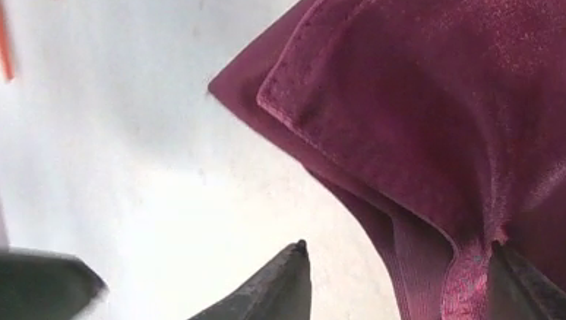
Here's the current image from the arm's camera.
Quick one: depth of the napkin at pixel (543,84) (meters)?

about 0.111 m

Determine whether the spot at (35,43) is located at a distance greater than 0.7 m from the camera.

no

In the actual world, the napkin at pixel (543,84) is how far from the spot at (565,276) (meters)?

about 0.040 m

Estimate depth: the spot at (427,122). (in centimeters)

about 12.4 cm

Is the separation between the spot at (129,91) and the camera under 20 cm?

no

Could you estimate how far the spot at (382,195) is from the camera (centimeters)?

about 13.6 cm

